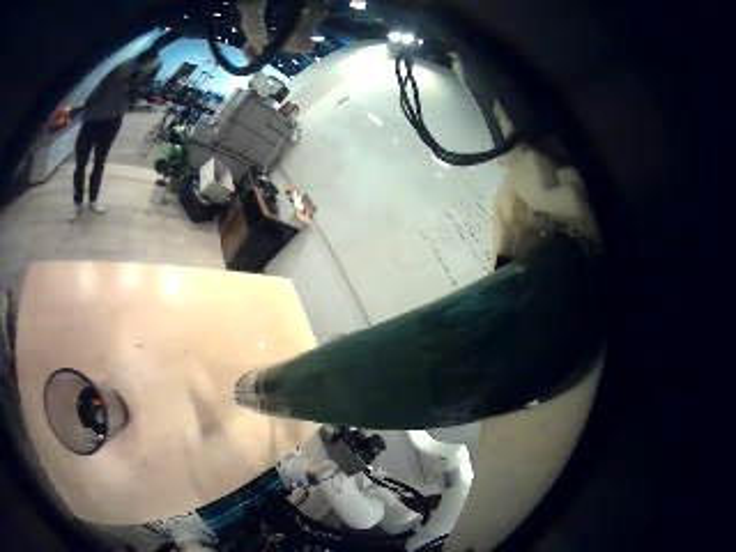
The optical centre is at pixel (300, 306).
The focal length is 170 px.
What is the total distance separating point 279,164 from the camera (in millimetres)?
1717

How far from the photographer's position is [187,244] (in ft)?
4.62

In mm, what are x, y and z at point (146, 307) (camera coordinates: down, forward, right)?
(3, 398, -453)

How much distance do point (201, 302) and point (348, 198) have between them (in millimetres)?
1296

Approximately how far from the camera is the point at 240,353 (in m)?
0.57

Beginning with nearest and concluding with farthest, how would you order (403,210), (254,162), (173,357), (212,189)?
(173,357) → (403,210) → (212,189) → (254,162)

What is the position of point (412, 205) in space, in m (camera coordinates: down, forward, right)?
(-0.668, 0.910, 0.750)

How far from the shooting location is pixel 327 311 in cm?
137.1

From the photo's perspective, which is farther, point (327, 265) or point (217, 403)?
point (327, 265)

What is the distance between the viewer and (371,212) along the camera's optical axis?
110.3cm

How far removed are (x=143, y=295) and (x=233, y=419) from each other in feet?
1.52

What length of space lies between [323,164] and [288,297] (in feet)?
4.60

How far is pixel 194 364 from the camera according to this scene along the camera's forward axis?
0.44 meters

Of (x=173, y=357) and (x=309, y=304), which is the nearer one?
(x=173, y=357)

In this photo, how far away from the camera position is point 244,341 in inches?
23.70

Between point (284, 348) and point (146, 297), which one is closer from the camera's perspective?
point (146, 297)

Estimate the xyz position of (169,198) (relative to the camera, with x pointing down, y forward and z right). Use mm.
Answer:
(-1199, 1414, -1463)

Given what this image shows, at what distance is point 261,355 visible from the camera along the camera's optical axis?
0.62 meters

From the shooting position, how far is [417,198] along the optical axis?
88.3cm

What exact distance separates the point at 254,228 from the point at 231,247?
0.36 m

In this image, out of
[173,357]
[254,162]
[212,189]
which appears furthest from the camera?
[254,162]

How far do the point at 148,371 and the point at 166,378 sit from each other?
54 millimetres

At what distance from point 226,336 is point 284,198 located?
1316 millimetres
